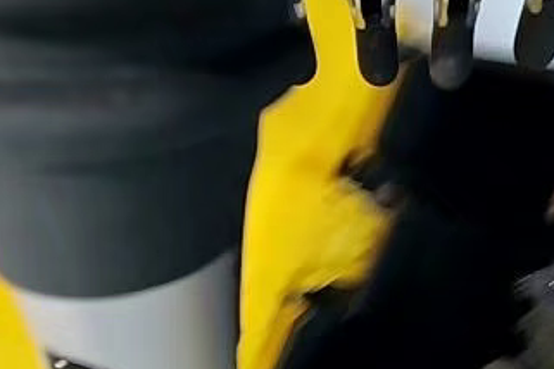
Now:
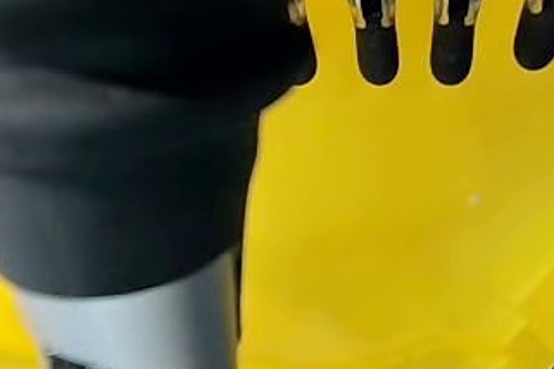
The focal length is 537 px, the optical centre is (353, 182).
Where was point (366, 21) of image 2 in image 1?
on the gripper
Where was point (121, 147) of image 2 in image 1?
on the gripper
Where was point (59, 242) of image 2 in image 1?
on the gripper
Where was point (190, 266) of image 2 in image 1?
on the gripper
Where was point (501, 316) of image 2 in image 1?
hidden
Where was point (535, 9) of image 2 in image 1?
on the gripper
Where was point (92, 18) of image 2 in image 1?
on the gripper
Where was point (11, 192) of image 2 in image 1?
on the gripper
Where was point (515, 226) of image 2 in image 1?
hidden
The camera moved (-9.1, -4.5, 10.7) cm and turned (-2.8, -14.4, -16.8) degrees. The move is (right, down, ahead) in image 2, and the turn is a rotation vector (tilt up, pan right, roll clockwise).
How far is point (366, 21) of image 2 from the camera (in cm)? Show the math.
Same point in image 1: it moves with the camera, so can't triangulate
Depth by eye ≈ 15.7 cm
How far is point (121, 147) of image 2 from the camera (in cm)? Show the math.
Same point in image 1: it moves with the camera, so can't triangulate
Depth by eye ≈ 5.9 cm
